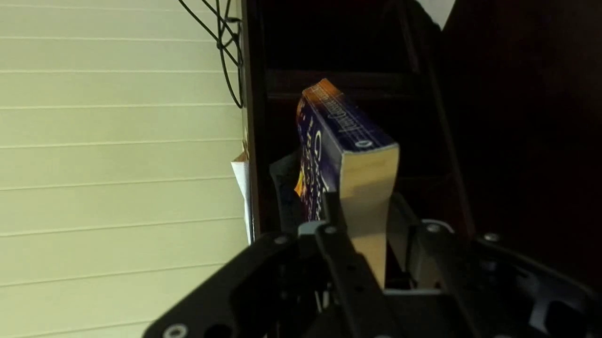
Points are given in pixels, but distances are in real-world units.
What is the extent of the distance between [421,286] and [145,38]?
0.817 metres

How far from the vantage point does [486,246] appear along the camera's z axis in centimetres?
11.5

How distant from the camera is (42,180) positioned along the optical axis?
62.3 cm

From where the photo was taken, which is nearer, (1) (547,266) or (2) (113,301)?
(1) (547,266)

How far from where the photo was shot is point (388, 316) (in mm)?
76

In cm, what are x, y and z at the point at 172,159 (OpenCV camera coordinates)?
(-25.5, -2.2, 67.4)

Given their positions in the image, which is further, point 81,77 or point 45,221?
point 81,77

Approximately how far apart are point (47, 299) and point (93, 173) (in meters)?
0.220

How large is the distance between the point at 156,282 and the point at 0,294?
9.36 inches

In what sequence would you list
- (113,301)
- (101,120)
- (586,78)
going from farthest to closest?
1. (101,120)
2. (113,301)
3. (586,78)

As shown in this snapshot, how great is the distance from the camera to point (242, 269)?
4.04 inches

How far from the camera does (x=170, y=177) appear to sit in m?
0.662

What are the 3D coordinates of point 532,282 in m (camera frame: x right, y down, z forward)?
(0.069, 0.034, 0.104)

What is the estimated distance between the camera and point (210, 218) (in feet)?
2.143

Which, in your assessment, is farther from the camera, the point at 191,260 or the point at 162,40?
the point at 162,40

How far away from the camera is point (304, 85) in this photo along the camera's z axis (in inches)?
17.76

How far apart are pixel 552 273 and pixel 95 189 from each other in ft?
2.291

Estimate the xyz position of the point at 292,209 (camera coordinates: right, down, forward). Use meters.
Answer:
(-0.018, 0.067, 0.604)

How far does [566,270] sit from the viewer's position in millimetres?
103

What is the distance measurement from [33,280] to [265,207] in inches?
18.43

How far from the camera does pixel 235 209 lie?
0.667 metres

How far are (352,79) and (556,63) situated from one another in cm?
23.5

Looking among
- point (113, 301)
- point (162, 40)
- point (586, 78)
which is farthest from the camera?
point (162, 40)
